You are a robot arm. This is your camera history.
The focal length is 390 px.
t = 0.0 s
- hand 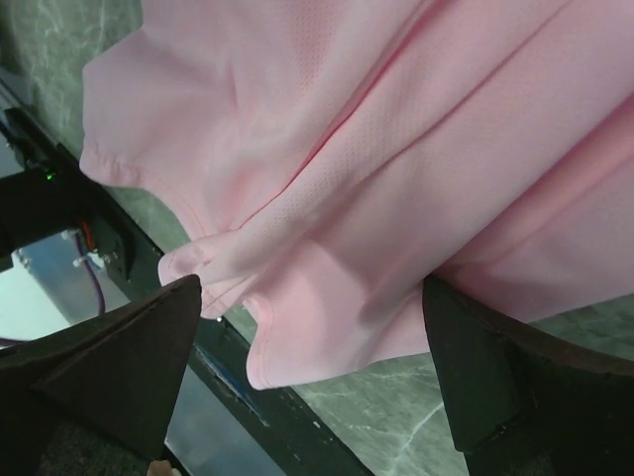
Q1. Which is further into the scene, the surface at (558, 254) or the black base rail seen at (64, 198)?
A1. The black base rail seen at (64, 198)

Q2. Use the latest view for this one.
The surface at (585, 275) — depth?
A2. 4.2 inches

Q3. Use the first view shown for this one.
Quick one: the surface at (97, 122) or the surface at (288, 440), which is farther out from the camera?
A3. The surface at (288, 440)

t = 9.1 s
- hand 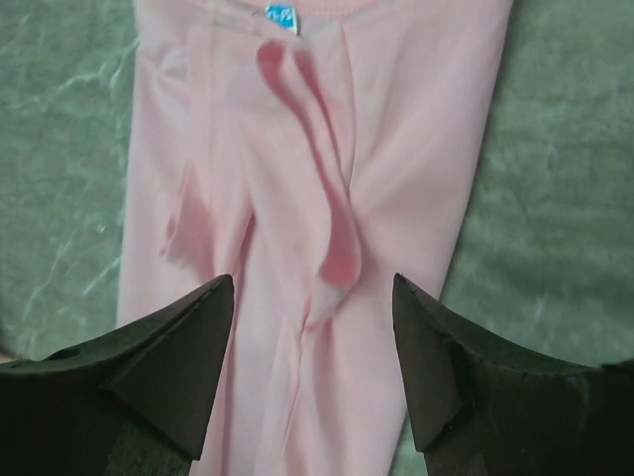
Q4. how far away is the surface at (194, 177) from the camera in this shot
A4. 10.6 inches

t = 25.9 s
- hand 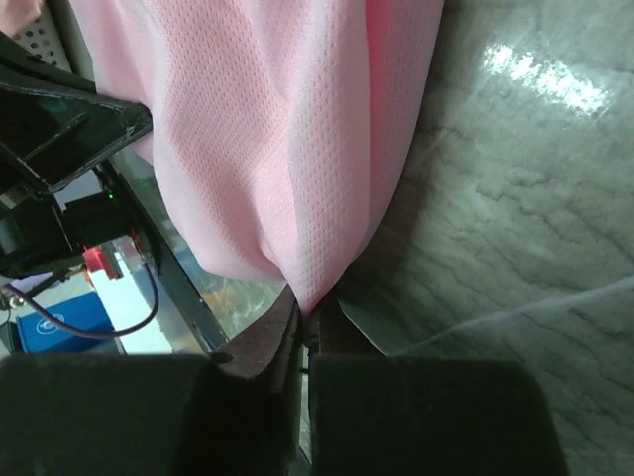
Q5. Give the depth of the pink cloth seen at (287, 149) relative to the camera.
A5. 3.8 inches

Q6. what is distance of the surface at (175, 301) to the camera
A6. 19.1 inches

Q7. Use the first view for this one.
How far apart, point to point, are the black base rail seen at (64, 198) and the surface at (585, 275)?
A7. 15.3 inches

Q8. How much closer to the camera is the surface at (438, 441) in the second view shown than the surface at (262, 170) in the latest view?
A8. 1.7 inches

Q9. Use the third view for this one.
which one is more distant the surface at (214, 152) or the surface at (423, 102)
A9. The surface at (214, 152)

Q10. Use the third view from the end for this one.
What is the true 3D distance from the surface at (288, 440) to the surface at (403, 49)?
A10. 11.8 inches

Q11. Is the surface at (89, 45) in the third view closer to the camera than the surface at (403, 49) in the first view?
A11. No

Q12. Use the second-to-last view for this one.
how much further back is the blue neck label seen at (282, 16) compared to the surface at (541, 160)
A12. 1.7 inches

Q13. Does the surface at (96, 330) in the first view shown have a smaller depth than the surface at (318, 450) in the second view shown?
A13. Yes

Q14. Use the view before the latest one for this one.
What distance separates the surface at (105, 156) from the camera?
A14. 12.1 inches

